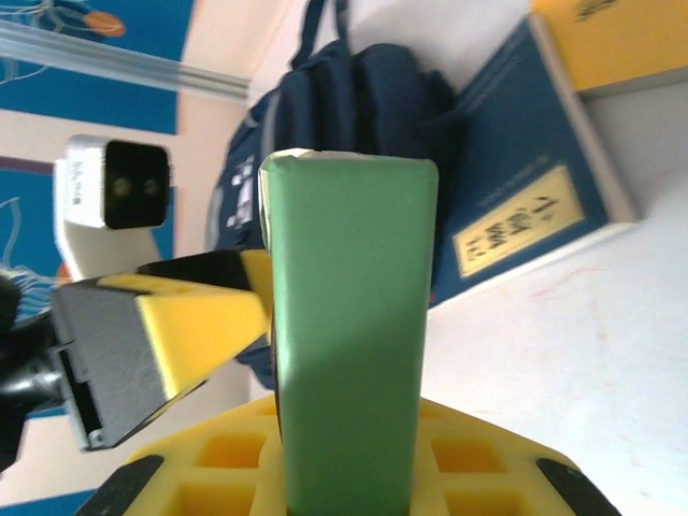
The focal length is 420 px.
**Distance from camera: which is greater, the pale green notebook seen at 350,323 or the surface at 401,94?**
surface at 401,94

**Checking: how far is the surface at 97,462 from my camera right now, in mm? Leave out the unit.**
696

**depth from camera for the surface at 114,186
Report lengths in mm. Leave out the unit.**
193

**If you measured from the camera, would the surface at 504,217 or the surface at 141,206 be closer?**
surface at 141,206

